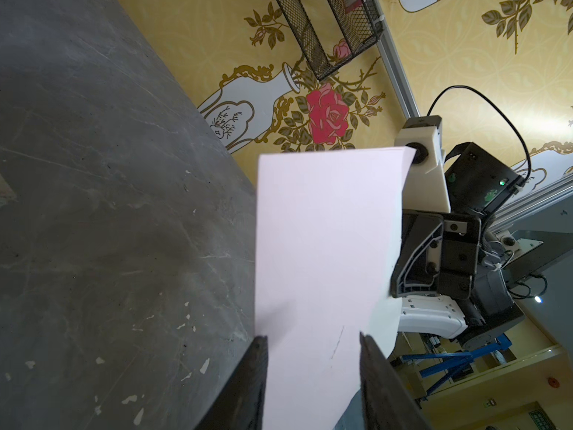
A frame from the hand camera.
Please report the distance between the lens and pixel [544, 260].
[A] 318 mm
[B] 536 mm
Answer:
[B] 536 mm
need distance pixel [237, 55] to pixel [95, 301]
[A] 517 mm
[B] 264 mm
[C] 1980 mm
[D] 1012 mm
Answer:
[A] 517 mm
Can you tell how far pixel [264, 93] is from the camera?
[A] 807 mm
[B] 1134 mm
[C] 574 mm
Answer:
[C] 574 mm
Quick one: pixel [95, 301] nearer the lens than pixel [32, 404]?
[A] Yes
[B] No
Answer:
[B] No
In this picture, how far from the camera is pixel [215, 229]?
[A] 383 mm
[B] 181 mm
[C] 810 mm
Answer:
[A] 383 mm
